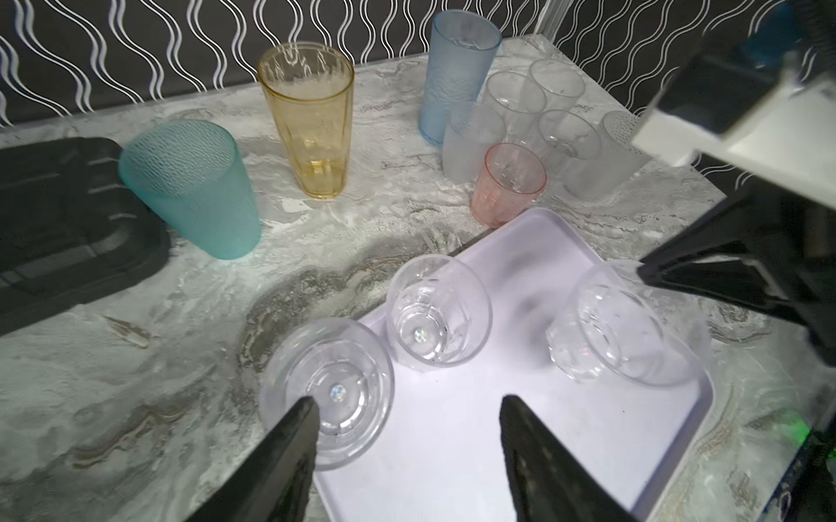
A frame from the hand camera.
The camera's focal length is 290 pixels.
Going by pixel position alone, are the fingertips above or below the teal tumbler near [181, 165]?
below
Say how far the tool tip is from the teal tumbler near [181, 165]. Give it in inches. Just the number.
11.6
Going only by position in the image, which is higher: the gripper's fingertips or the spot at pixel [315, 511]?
the gripper's fingertips
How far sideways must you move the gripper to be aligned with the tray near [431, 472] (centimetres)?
right by 1.7
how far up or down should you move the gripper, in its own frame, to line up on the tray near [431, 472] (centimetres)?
down by 18.4
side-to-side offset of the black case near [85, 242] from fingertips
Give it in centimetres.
left by 25.8
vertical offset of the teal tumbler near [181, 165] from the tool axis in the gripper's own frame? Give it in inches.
up by 1.2
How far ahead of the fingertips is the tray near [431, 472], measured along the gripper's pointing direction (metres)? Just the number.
0.078
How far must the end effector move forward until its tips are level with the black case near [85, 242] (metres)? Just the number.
0.145
